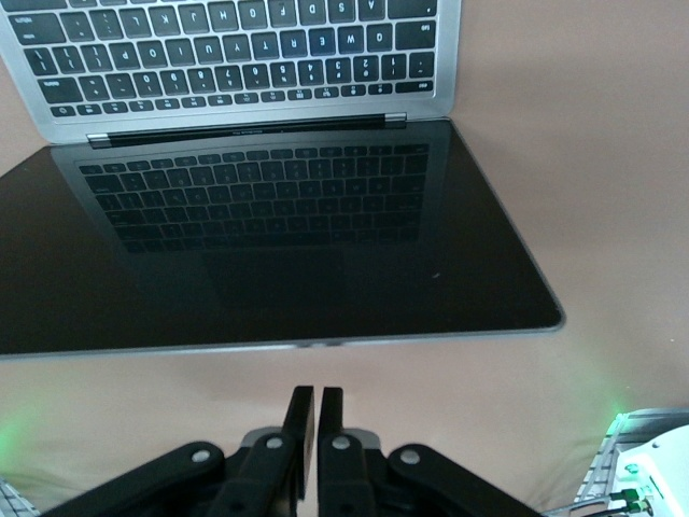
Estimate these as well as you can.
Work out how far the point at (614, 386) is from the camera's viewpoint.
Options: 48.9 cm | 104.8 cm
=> 48.9 cm
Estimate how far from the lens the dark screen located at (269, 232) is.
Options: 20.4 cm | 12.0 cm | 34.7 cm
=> 20.4 cm
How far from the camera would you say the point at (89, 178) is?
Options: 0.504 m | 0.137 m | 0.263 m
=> 0.263 m
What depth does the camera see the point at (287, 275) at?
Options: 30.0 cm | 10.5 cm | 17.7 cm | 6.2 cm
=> 17.7 cm
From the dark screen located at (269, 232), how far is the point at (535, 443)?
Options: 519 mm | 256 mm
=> 519 mm
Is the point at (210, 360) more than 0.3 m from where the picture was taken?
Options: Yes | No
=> Yes
